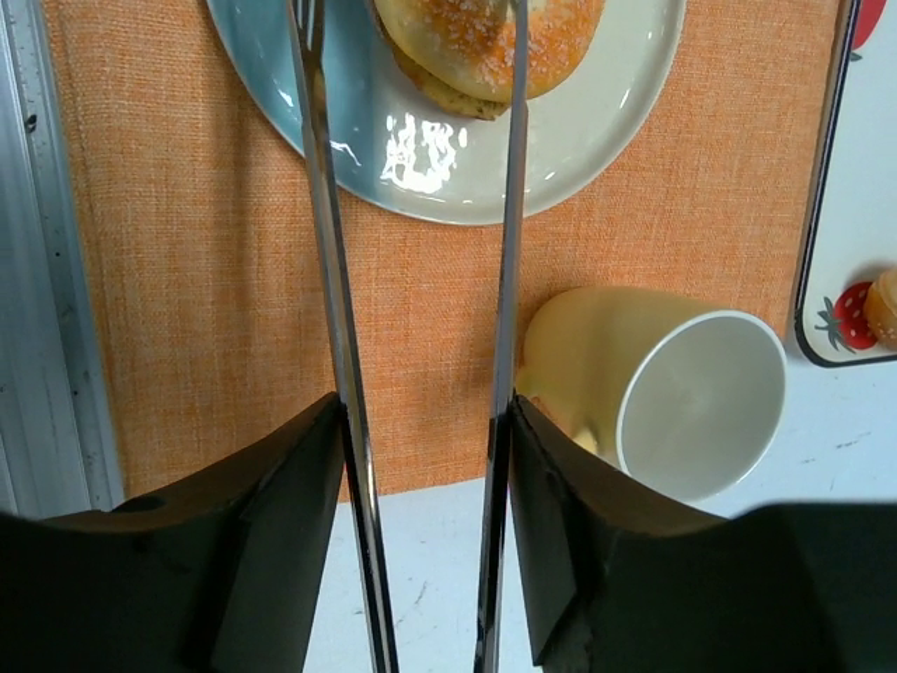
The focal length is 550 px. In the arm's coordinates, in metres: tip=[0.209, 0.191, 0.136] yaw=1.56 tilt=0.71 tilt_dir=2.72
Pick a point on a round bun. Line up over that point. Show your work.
Round bun: at (459, 41)
Where the gripper would land: (354, 321)
Offset right in the picture ~ 0.030 m
Offset up in the picture ~ 0.108 m
Picture right, in the arm's axes = (cos(yaw), sin(yaw)) = (cos(1.56), sin(1.56)) = (0.011, 1.000)
Picture up, in the arm's axes = (-sin(yaw), cos(yaw)) = (-1.000, 0.011)
Move = offset right * picture right + offset up * picture up = 0.030 * (0.011, 1.000) + 0.108 * (-1.000, 0.011) = (-0.108, 0.031) m
Target = tip + move = (0.209, 0.191) + (-0.108, 0.031) = (0.101, 0.222) m
Distance to move = sqrt((-0.108)**2 + 0.031**2) = 0.112 m
Lined up before the move (within 0.02 m)? 0.112 >= 0.02, so no
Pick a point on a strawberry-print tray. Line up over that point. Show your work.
Strawberry-print tray: at (851, 227)
Where the gripper would land: (354, 321)
Offset right in the picture ~ 0.313 m
Offset up in the picture ~ 0.042 m
Picture right, in the arm's axes = (cos(yaw), sin(yaw)) = (cos(1.56), sin(1.56)) = (0.011, 1.000)
Picture up, in the arm's axes = (-sin(yaw), cos(yaw)) = (-1.000, 0.011)
Move = offset right * picture right + offset up * picture up = 0.313 * (0.011, 1.000) + 0.042 * (-1.000, 0.011) = (-0.039, 0.313) m
Target = tip + move = (0.209, 0.191) + (-0.039, 0.313) = (0.170, 0.504) m
Distance to move = sqrt((-0.039)**2 + 0.313**2) = 0.315 m
Lined up before the move (within 0.02 m)? 0.315 >= 0.02, so no
